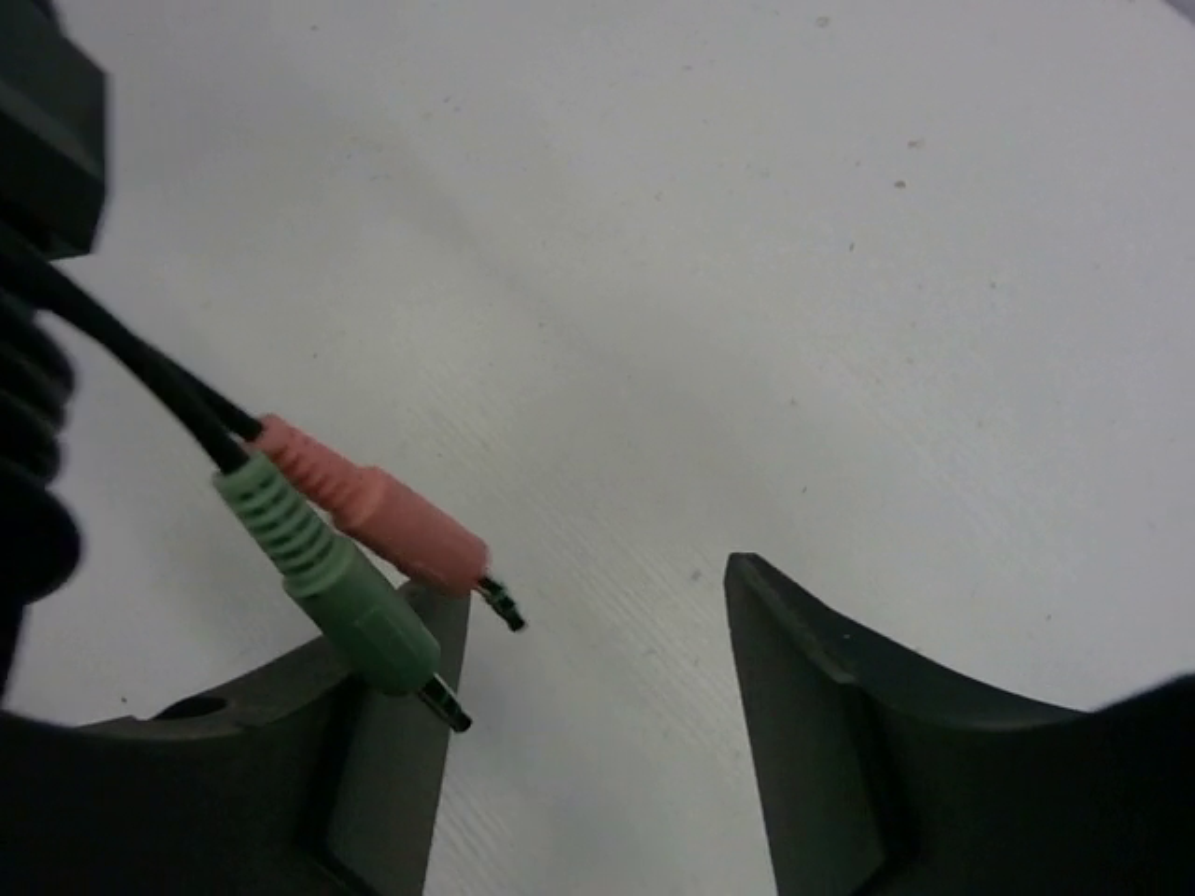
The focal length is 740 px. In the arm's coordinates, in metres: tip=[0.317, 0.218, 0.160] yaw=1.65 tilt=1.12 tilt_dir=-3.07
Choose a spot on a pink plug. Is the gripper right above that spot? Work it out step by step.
Pink plug: at (383, 508)
Going straight down, the gripper lands at: (596, 619)
Error right in the picture: about -0.024 m
Error up in the picture: about -0.002 m
Picture right, in the arm's axes = (cos(yaw), sin(yaw)) = (cos(1.65), sin(1.65)) = (-0.079, 0.997)
Picture up, in the arm's axes = (-sin(yaw), cos(yaw)) = (-0.997, -0.079)
Move = error right * picture right + error up * picture up = -0.024 * (-0.079, 0.997) + (-0.002) * (-0.997, -0.079) = (0.004, -0.024) m
New position = tip + move = (0.317, 0.218) + (0.004, -0.024) = (0.321, 0.194) m
Distance to move = sqrt(0.004^2 + (-0.024)^2) = 0.024 m
Lined up (within 0.02 m)? 0.024 >= 0.02, so no
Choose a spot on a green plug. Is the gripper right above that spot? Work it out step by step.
Green plug: at (337, 583)
Going straight down, the gripper lands at: (596, 619)
Error right in the picture: about -0.027 m
Error up in the picture: about -0.011 m (as if seen from straight overhead; perspective puts the point's pixel above the landing spot)
Picture right, in the arm's axes = (cos(yaw), sin(yaw)) = (cos(1.65), sin(1.65)) = (-0.079, 0.997)
Picture up, in the arm's axes = (-sin(yaw), cos(yaw)) = (-0.997, -0.079)
Move = error right * picture right + error up * picture up = -0.027 * (-0.079, 0.997) + (-0.011) * (-0.997, -0.079) = (0.013, -0.026) m
New position = tip + move = (0.317, 0.218) + (0.013, -0.026) = (0.330, 0.192) m
Distance to move = sqrt(0.013^2 + (-0.026)^2) = 0.029 m
Lined up (within 0.02 m)? 0.029 >= 0.02, so no
